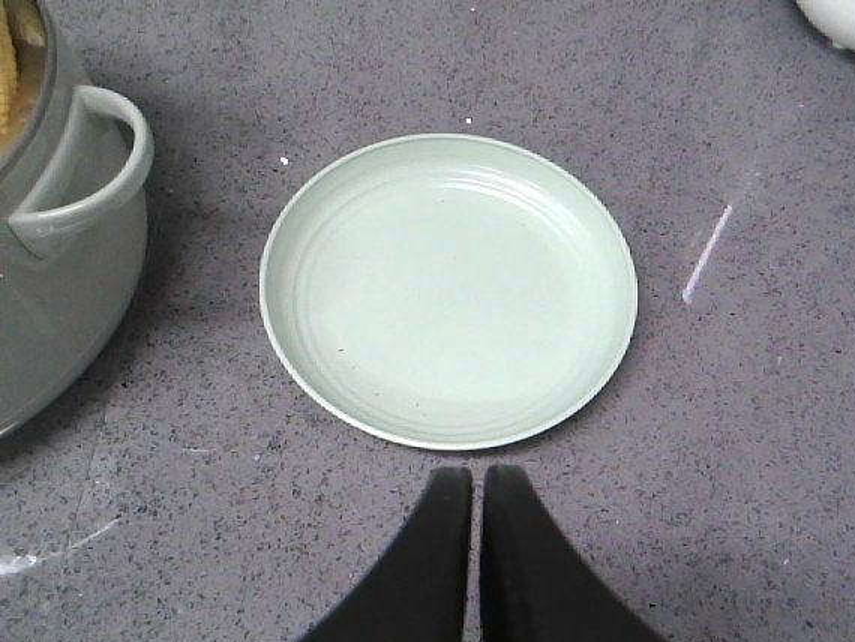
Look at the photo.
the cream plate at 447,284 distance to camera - 41.3 centimetres
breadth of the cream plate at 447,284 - 19.5 centimetres
